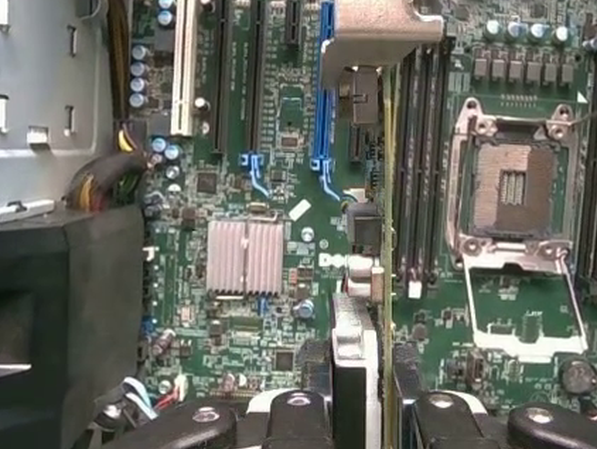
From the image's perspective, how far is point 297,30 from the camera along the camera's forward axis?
31.4 cm

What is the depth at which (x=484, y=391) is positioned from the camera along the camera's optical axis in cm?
34.6

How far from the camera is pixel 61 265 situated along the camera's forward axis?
22.3 centimetres

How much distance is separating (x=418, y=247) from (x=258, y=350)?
11.5 centimetres

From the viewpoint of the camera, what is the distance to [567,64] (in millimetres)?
316

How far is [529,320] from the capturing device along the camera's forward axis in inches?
13.36

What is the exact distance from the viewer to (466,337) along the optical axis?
1.121 feet

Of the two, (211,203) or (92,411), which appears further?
(211,203)

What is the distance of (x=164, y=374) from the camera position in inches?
13.80

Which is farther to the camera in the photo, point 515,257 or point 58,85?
point 515,257

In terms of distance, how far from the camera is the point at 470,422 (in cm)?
10.3

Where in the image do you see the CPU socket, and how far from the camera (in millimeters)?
(512, 190), 328 millimeters

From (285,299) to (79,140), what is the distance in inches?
5.77

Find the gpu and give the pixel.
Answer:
[357,339]

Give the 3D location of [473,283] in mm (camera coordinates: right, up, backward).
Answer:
(106, -36, -337)

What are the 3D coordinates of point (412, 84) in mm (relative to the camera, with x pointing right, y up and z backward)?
(67, 82, -320)

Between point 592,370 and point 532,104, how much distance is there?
0.550 ft

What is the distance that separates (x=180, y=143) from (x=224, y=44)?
6.3 cm
